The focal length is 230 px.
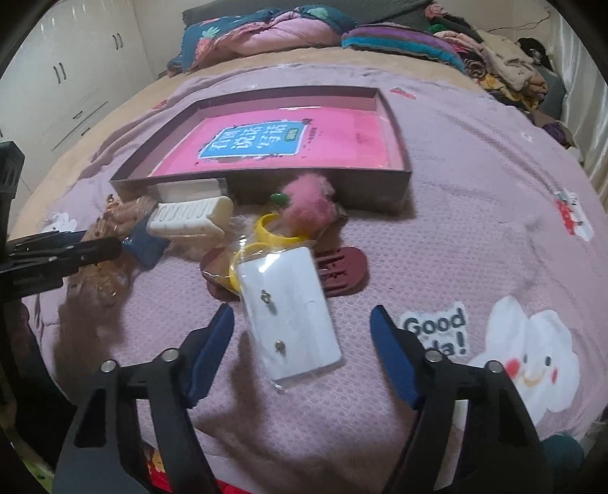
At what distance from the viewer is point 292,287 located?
11.8cm

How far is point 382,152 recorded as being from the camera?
0.724 ft

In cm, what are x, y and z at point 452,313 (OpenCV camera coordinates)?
(9.6, 4.1, 12.3)

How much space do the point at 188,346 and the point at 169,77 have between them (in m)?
1.769

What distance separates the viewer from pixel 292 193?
0.143 metres

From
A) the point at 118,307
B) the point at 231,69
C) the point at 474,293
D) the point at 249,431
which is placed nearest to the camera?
the point at 249,431

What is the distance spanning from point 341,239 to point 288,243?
0.040 m

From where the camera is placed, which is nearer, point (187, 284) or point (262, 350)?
point (262, 350)

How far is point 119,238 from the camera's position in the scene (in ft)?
0.496

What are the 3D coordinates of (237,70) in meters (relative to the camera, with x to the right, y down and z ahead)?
(-0.185, -0.513, 0.502)

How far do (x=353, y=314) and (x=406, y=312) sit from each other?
33 millimetres

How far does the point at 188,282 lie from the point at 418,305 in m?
0.159

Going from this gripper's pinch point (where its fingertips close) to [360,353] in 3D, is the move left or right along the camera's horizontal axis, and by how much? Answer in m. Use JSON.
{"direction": "right", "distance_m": 0.032}

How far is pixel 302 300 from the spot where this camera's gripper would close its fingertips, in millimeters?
17

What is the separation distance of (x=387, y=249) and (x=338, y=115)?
0.229 m

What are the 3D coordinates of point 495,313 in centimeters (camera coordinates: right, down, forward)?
(13.4, 4.4, 11.6)

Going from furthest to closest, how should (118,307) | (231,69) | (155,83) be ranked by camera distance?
1. (155,83)
2. (231,69)
3. (118,307)

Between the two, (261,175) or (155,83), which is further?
(155,83)

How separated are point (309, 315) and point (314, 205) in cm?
6.3

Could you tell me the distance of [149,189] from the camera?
180 millimetres

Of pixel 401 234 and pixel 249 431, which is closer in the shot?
pixel 249 431

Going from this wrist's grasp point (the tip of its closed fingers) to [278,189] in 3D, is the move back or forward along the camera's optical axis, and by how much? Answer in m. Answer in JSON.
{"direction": "forward", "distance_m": 0.043}

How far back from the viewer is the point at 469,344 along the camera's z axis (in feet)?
0.360

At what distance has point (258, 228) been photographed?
0.152 metres

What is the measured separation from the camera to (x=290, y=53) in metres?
0.788

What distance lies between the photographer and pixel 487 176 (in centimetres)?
19.0

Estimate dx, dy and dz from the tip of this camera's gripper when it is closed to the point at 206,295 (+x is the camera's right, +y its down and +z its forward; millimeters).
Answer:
(-67, -5, 22)
